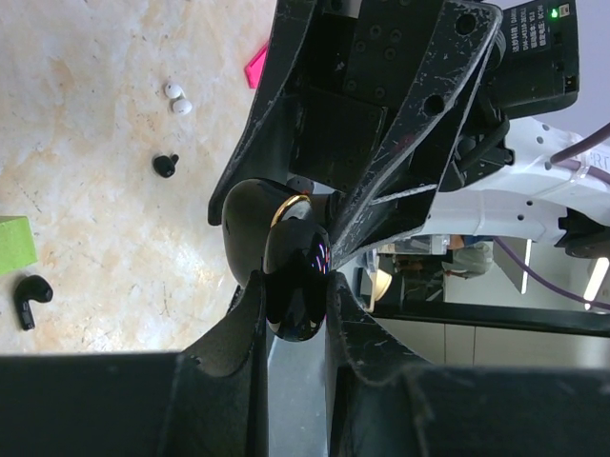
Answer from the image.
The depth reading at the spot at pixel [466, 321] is 171.4 inches.
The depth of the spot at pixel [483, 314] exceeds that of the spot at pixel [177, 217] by 158.3 inches.
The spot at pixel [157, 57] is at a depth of 13.2 inches.
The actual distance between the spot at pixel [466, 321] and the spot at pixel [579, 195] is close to 171.8 inches.
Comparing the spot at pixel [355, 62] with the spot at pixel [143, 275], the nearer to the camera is the spot at pixel [355, 62].
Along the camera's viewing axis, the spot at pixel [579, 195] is 14.4 inches out.
